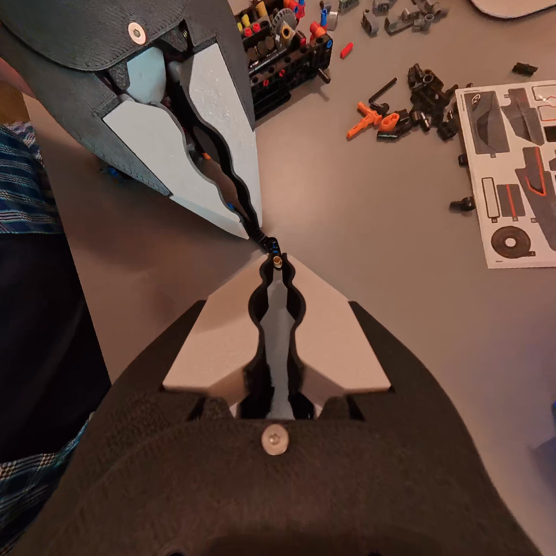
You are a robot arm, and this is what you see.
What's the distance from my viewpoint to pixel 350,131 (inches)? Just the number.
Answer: 7.6
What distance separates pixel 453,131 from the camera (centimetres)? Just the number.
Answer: 18.6
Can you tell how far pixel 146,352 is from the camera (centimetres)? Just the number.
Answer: 7.3
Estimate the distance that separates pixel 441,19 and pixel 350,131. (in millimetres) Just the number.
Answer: 153
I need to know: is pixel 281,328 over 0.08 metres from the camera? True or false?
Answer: True
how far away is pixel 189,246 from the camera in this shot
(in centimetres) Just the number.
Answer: 18.7
